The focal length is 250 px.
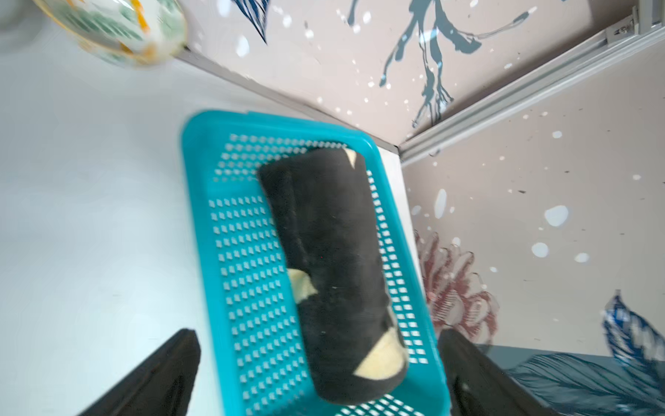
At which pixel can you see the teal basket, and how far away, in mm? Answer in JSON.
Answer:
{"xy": [248, 274], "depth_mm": 297}

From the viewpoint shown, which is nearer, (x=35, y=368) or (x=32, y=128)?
(x=35, y=368)

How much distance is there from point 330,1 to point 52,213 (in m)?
0.37

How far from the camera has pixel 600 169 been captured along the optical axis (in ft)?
1.32

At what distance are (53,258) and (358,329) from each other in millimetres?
281

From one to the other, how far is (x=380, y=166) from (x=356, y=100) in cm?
21.4

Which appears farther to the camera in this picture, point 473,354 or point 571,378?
point 571,378

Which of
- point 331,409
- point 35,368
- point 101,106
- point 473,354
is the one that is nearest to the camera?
point 473,354

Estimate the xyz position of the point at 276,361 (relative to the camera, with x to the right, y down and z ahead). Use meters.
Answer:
(-0.064, 0.163, 0.287)

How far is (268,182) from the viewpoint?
30.3 centimetres

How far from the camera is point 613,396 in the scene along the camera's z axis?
1.234ft

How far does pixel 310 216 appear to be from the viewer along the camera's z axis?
11.39 inches

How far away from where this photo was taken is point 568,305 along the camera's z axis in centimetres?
41.5

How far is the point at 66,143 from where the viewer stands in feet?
0.72

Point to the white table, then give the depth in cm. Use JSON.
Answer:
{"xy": [67, 231], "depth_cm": 20.5}

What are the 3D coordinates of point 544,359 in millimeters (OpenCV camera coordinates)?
(350, 235, 434)

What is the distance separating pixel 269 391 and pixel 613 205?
540 mm

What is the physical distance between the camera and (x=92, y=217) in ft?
0.71

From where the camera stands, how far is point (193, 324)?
9.82 inches
